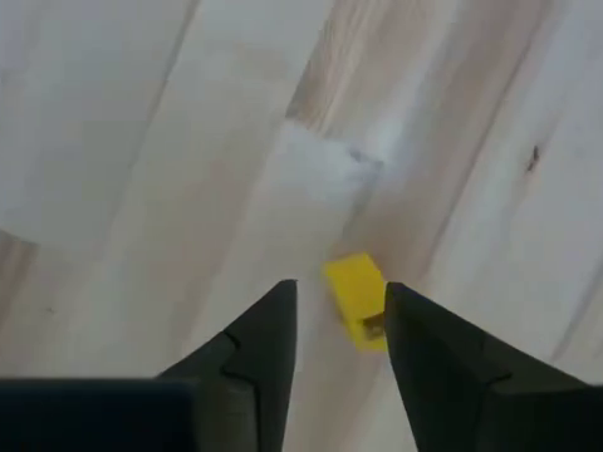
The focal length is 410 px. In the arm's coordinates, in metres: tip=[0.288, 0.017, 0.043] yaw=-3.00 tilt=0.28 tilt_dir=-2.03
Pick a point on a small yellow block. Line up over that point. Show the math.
Small yellow block: pixel (356, 299)
Spot straight below the gripper: (308, 256)
Error right in the picture: about 0.014 m
Error up in the picture: about -0.011 m
Picture right, in the arm's axes = (cos(yaw), sin(yaw)) = (cos(-3.00), sin(-3.00)) = (-0.990, -0.141)
Picture up, in the arm's axes = (-sin(yaw), cos(yaw)) = (0.141, -0.990)
Move = error right * picture right + error up * picture up = 0.014 * (-0.990, -0.141) + (-0.011) * (0.141, -0.990) = (-0.015, 0.009) m
Goal = tip + move = (0.288, 0.017) + (-0.015, 0.009) = (0.273, 0.026) m
Distance to move = sqrt((-0.015)^2 + 0.009^2) = 0.017 m
Lined up to begin with (within 0.02 m)? 0.017 < 0.02, so yes
